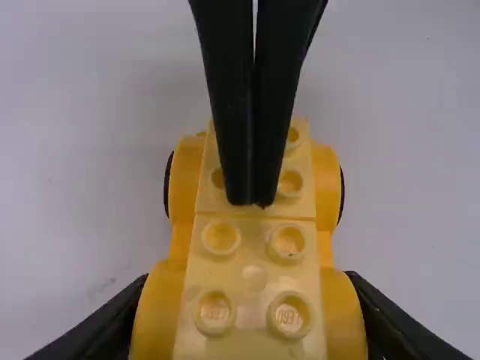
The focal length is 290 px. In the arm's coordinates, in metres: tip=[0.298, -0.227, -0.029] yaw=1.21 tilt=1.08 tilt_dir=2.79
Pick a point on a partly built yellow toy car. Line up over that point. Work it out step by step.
Partly built yellow toy car: at (251, 262)
Spot straight below the gripper: (247, 289)
Offset right in the image ≈ 0.001 m
Offset up in the image ≈ -0.003 m
Image right, in the arm's axes = (cos(yaw), sin(yaw)) = (cos(1.21), sin(1.21)) = (0.353, 0.936)
Image up, in the arm's axes = (-sin(yaw), cos(yaw)) = (-0.936, 0.353)
Move = offset right * image right + offset up * image up = 0.001 * (0.353, 0.936) + (-0.003) * (-0.936, 0.353) = (0.003, 0.000) m
Goal = tip + move = (0.298, -0.227) + (0.003, 0.000) = (0.301, -0.227) m
Distance to move = sqrt(0.003^2 + 0.000^2) = 0.003 m
Lined up already (within 0.02 m)? 0.003 < 0.02, so yes
